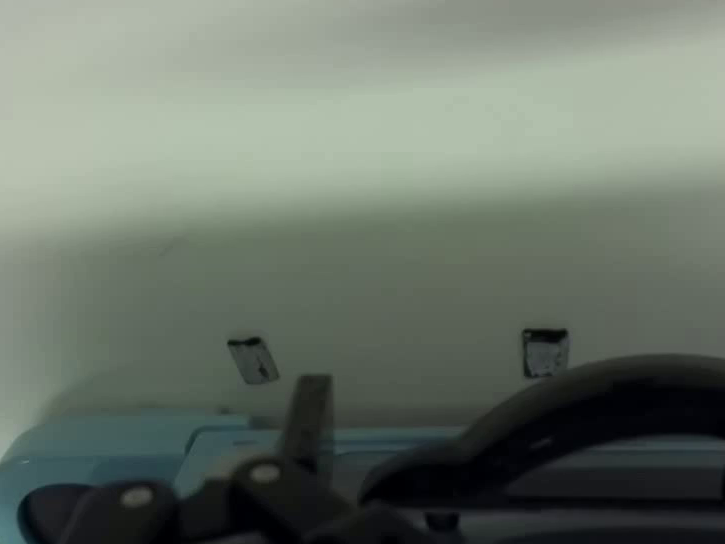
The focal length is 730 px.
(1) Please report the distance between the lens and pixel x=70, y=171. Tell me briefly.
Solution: 30.9 cm.
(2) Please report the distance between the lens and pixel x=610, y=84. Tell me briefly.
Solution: 25.2 cm.
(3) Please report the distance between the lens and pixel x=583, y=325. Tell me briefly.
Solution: 30.7 cm.
